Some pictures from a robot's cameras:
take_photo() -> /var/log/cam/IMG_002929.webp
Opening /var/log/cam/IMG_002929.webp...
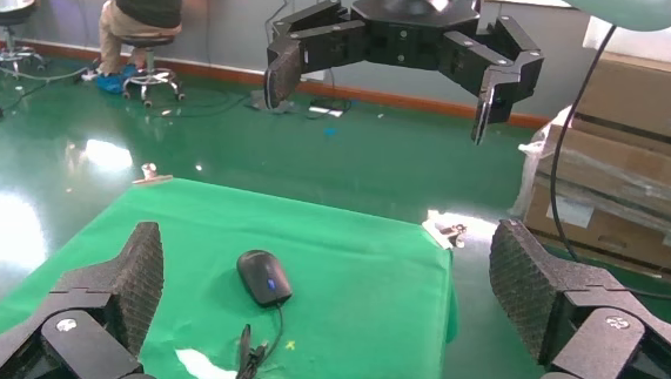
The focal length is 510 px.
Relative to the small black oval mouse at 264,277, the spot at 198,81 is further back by 2.69 m.
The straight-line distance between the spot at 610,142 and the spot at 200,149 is 1.79 m.
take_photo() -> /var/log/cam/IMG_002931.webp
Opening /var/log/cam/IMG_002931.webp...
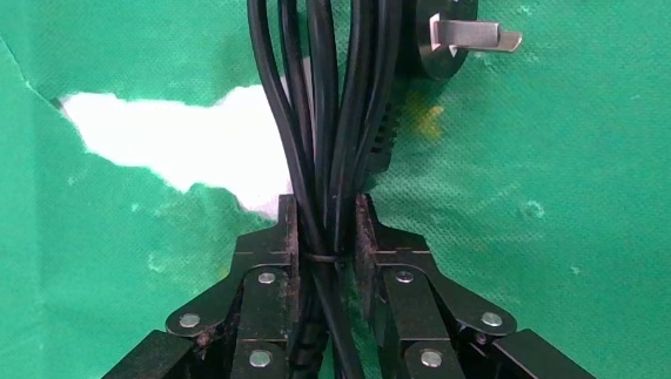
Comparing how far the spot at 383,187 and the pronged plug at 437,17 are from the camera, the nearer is the pronged plug at 437,17.
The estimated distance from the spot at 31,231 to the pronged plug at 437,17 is 0.17 m.
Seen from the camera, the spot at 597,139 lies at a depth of 0.16 m.
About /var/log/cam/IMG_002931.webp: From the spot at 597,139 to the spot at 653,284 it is 0.05 m.
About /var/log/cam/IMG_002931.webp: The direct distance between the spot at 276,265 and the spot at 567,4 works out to 0.12 m.
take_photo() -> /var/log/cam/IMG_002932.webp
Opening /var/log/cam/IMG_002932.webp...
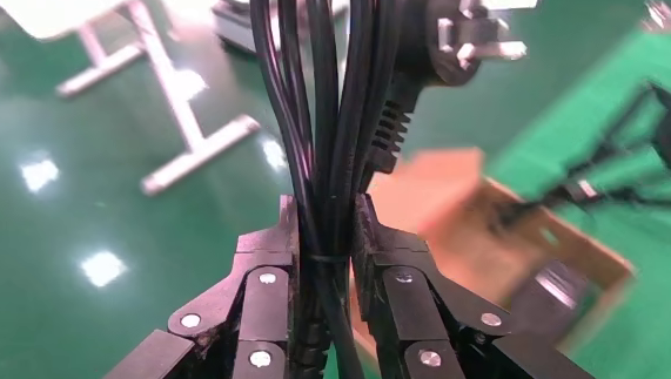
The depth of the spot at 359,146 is 0.15 m.
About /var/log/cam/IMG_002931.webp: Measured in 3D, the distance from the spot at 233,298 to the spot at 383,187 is 0.08 m.
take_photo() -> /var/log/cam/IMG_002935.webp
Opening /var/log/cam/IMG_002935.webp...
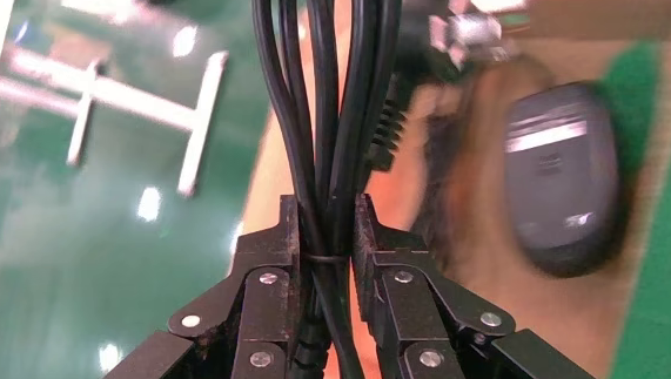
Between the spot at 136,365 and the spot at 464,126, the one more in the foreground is the spot at 136,365.
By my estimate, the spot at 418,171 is 0.32 m from the camera.
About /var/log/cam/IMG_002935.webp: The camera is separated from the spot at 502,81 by 0.31 m.
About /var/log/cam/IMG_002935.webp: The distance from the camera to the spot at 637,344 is 0.25 m.
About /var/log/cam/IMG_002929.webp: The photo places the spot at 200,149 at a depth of 2.58 m.
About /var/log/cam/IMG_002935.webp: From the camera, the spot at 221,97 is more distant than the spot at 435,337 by 0.33 m.
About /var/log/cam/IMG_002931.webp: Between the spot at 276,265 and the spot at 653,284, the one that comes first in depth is the spot at 276,265.
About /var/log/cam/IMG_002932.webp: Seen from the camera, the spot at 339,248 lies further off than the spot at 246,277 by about 0.03 m.
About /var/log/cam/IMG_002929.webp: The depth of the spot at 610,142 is 1.79 m.
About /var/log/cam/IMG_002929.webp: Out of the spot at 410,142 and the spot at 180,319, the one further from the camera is the spot at 410,142.
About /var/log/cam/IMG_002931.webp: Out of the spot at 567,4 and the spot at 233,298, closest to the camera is the spot at 233,298.
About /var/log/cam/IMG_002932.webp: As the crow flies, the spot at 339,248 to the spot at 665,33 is 0.82 m.
